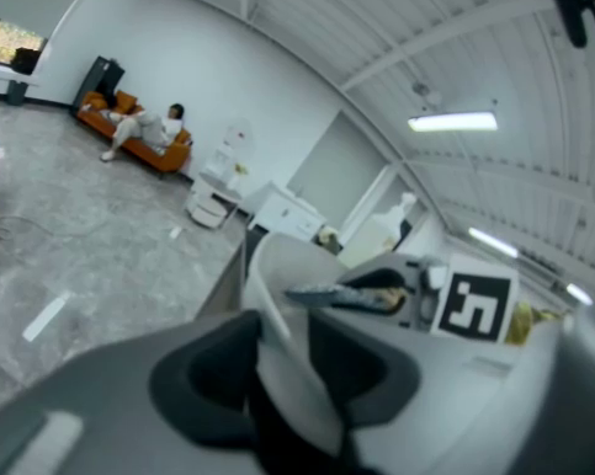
(1) Which sits in front relative to the camera, the surface at (157, 265) or the surface at (143, 113)?
Solution: the surface at (157, 265)
(2) What is the depth value of the surface at (179, 278)? Round it.
Solution: about 106 cm
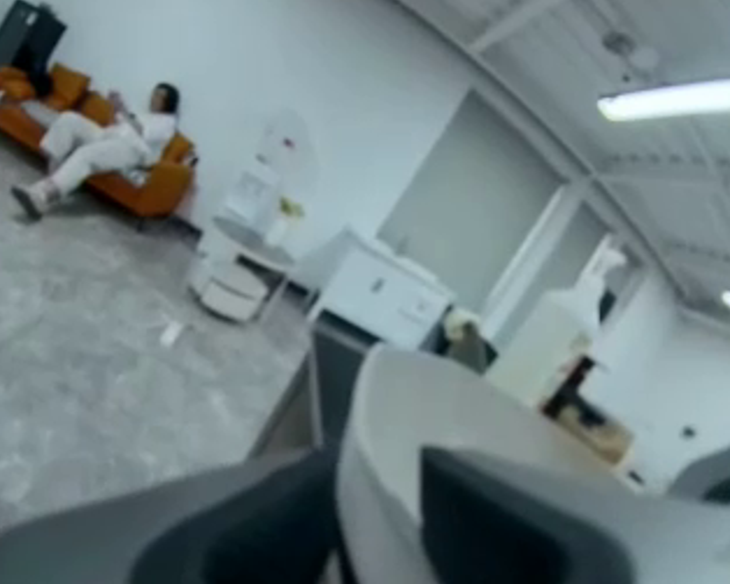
(3) Which sits in front relative to the camera, the surface at (331, 403) or the surface at (503, 87)?
Solution: the surface at (331, 403)
(4) What is the depth value of the surface at (584, 336)? Round it.
Solution: about 40 cm
